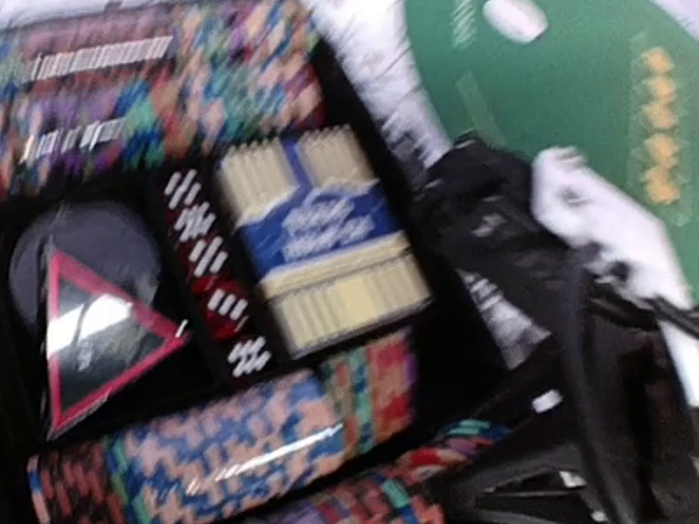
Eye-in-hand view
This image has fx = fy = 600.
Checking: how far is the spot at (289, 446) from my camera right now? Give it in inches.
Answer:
7.4
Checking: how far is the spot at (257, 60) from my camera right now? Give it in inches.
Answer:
10.4
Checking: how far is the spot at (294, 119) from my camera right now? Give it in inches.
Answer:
10.4
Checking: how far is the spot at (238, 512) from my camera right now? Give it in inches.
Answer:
7.3
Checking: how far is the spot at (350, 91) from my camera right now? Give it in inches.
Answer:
11.2
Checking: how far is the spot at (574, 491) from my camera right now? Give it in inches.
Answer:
7.4
